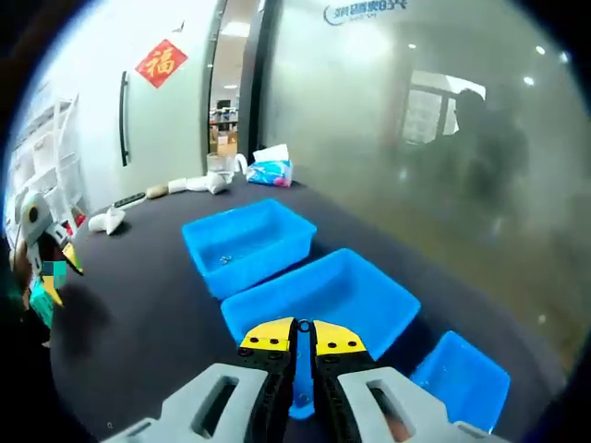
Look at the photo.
Prompt: Is the spot at (221, 281) nearer to the point the photo was taken from than the spot at (162, 98)? Answer in JSON.
Response: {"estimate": true}

Prompt: Estimate the depth separation of the spot at (279, 259) relative to the spot at (323, 342). (Unit: inches) Answer in JSON.
Response: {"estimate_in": 6.7}

Prompt: Not the pixel distance, the real one: how far is the spot at (450, 351) from the spot at (279, 259), in inches? Answer in JSON.
Response: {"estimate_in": 9.2}

